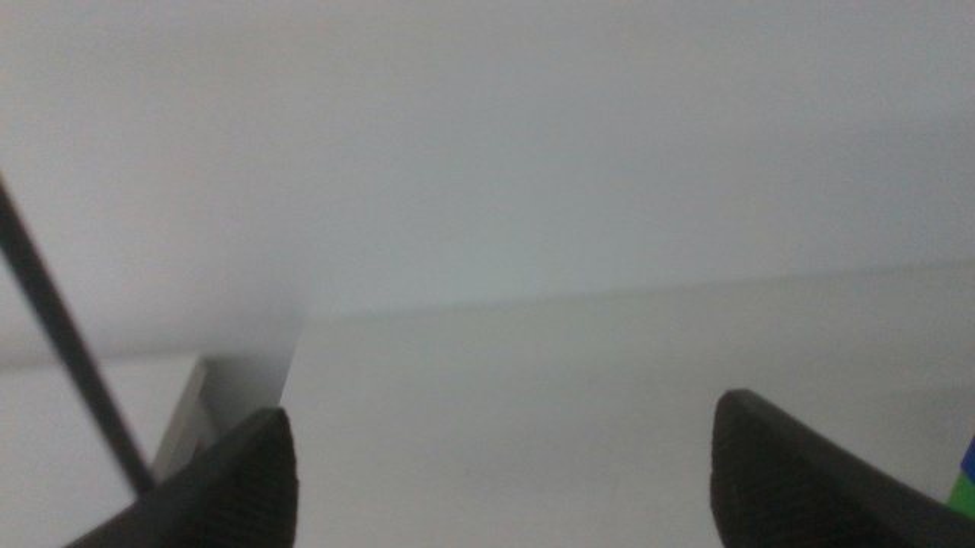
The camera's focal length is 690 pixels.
The lateral offset of the thin dark rod at [69, 358] from the gripper fingertips is 24 centimeters left.
Counting only the direction the gripper points, the thin dark rod at [69, 358] is ahead of the jaw tips by 25 centimeters.
